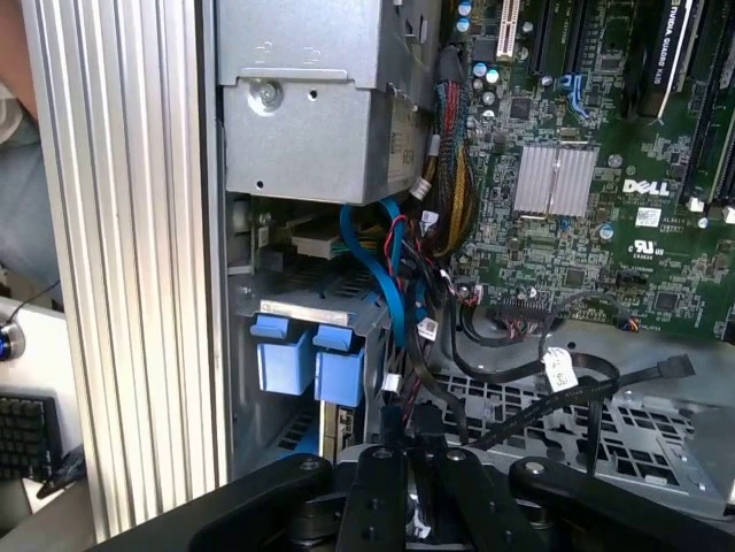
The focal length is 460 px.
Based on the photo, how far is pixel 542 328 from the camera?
332 millimetres

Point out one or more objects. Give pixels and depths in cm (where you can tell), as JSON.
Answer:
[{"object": "blue flat cable", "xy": [385, 276]}, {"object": "white tag", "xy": [557, 372], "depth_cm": 22.1}, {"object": "motherboard", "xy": [596, 194], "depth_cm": 28.6}]

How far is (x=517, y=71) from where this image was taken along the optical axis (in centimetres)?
27.8

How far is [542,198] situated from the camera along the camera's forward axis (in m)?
0.288

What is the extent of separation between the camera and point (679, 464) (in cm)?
26.6

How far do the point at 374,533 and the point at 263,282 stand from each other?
0.590 feet

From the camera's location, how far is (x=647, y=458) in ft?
0.883

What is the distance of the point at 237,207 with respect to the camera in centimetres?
21.5

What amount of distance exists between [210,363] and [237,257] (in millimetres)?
53

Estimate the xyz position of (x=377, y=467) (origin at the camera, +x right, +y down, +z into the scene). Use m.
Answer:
(0.002, 0.043, 0.105)

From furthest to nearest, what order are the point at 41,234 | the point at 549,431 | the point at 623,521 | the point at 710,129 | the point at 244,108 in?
the point at 41,234
the point at 549,431
the point at 710,129
the point at 244,108
the point at 623,521

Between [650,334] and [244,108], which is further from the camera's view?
[650,334]

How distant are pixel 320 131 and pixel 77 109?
1.116 feet

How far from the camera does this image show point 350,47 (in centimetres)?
16.5

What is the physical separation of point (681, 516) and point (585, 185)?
23.1cm

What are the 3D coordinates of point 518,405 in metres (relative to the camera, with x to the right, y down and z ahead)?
(0.105, 0.087, 0.318)

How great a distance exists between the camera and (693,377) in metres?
0.310
